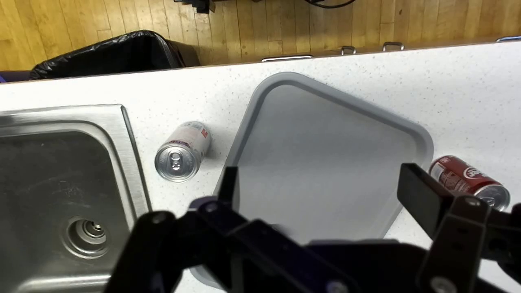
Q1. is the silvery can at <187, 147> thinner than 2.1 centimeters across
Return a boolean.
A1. False

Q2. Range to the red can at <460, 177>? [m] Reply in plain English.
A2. The distance from the camera to the red can at <460, 177> is 0.429 meters.

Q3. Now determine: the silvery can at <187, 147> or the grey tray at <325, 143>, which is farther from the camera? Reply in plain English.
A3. Looking at the silvery can at <187, 147> and the grey tray at <325, 143>, the one further back is the grey tray.

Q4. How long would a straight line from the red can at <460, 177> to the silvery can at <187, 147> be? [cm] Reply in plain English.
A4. The real-world distance between the red can at <460, 177> and the silvery can at <187, 147> is approximately 38.6 centimeters.

